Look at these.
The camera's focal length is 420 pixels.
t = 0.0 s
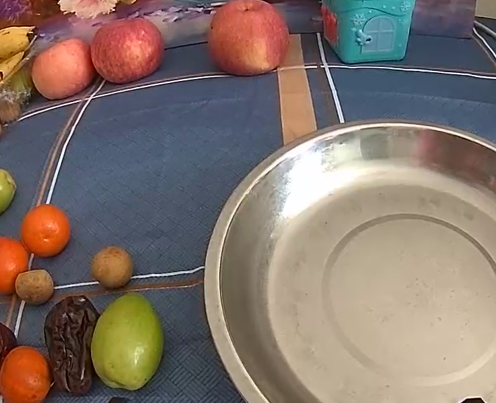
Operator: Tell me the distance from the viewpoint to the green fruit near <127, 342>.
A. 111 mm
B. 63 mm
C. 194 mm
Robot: C.
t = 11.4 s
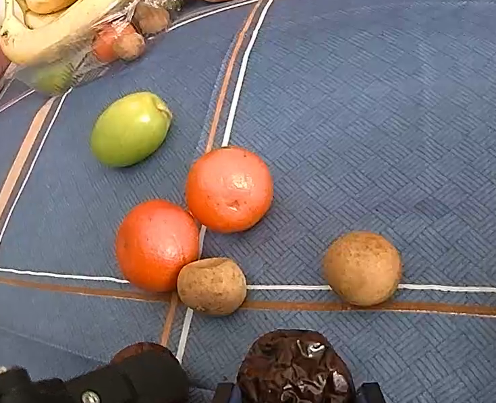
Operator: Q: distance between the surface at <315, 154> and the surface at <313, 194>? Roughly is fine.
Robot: 22 mm
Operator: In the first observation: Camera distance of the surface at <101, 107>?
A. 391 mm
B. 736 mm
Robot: A.
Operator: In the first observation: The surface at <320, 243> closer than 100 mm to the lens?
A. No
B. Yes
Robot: A.
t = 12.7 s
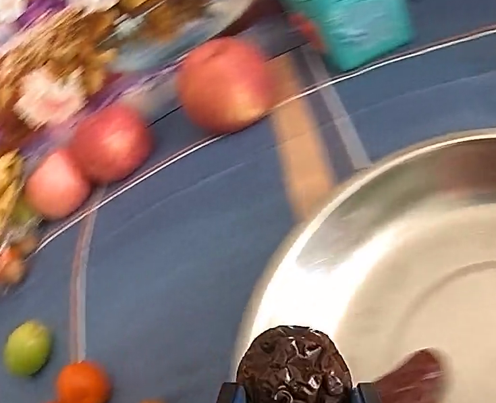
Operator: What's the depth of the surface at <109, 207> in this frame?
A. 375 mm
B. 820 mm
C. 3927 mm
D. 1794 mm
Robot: A.
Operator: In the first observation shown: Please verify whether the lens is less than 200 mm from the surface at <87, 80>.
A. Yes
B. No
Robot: B.
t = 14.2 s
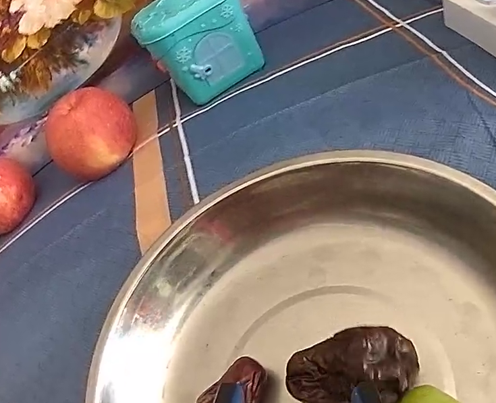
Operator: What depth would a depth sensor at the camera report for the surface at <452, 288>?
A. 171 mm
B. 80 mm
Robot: A.
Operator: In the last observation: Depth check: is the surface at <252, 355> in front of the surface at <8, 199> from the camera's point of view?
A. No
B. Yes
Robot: B.
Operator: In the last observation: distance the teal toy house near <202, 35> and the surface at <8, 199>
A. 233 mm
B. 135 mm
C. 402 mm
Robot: A.
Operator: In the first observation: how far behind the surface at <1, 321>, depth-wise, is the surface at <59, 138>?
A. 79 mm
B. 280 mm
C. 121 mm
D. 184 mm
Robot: C.
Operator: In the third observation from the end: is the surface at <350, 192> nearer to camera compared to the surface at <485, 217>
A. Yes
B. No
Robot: B.
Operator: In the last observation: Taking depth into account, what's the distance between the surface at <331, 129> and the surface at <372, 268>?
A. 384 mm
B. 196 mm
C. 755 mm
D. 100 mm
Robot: D.
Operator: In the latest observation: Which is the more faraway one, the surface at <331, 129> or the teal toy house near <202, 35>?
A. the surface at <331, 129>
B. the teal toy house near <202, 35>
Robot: B.
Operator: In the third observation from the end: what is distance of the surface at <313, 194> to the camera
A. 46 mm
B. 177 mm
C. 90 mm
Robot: B.
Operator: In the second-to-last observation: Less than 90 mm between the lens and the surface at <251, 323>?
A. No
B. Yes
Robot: A.
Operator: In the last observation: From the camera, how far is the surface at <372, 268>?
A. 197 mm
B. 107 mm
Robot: A.
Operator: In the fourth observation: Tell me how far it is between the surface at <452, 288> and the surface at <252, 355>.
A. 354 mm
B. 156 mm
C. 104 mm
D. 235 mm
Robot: C.
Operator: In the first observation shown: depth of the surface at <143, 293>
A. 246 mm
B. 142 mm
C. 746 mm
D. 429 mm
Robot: A.
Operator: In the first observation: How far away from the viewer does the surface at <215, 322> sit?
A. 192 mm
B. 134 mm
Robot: A.
